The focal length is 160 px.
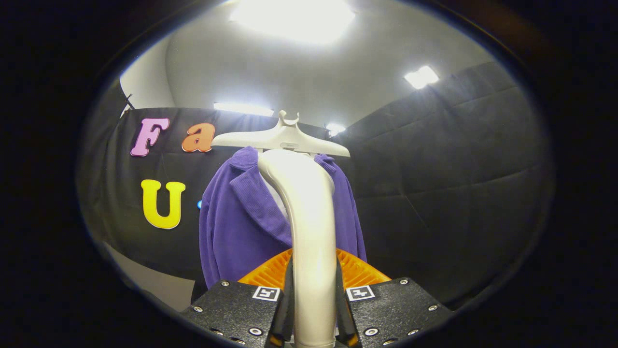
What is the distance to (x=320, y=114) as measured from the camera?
3.19 m

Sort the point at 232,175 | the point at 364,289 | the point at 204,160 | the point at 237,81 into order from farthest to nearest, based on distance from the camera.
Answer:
1. the point at 237,81
2. the point at 204,160
3. the point at 232,175
4. the point at 364,289

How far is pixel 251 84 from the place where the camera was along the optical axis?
6.459 feet

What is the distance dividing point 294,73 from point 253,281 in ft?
8.64

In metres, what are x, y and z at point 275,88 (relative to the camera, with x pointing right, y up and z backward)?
(-0.643, 1.767, -2.192)

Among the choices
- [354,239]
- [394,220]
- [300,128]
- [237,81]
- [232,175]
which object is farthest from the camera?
[237,81]

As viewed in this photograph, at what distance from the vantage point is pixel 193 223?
0.63 metres

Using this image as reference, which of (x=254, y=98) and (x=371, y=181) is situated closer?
(x=371, y=181)

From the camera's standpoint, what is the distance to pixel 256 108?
2.71 m

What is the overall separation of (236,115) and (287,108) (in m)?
2.19

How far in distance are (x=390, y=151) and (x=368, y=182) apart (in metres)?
0.24

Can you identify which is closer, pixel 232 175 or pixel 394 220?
pixel 232 175

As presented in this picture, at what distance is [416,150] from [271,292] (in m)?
0.77

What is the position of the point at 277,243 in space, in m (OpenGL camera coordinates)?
(-0.069, -0.138, -0.274)

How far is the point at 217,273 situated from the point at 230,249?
7.3 centimetres

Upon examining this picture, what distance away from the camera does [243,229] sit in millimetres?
262

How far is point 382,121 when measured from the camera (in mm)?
809

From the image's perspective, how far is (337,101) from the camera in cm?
274.7

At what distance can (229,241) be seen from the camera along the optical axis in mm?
243

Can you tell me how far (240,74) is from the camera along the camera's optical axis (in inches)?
63.74

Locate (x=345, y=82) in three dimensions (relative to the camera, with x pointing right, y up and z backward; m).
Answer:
(0.543, 1.876, -2.147)

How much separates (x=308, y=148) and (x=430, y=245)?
650 millimetres

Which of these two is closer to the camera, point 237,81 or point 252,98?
point 237,81
